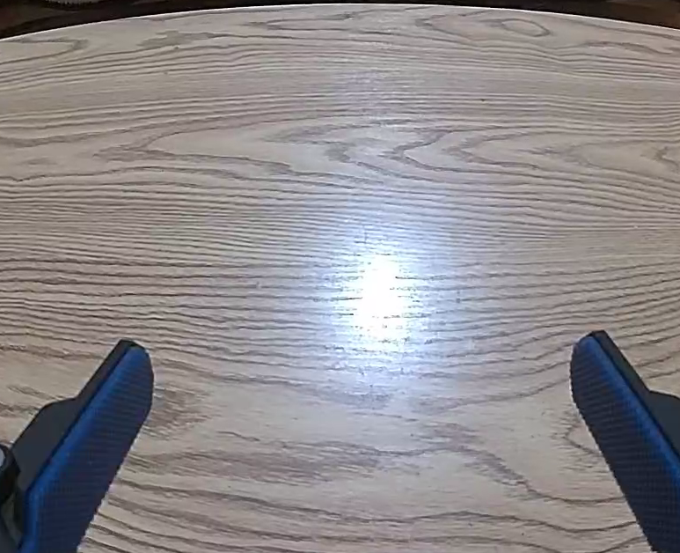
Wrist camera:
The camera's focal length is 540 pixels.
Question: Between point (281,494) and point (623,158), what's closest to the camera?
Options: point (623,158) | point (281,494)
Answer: point (281,494)

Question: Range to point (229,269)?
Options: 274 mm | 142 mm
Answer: 274 mm

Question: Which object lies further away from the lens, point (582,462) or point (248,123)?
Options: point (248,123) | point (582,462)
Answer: point (248,123)

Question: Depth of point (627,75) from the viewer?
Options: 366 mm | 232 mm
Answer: 366 mm

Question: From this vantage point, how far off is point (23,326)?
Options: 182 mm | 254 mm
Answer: 254 mm

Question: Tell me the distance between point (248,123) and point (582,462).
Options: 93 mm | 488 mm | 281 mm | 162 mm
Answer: 281 mm

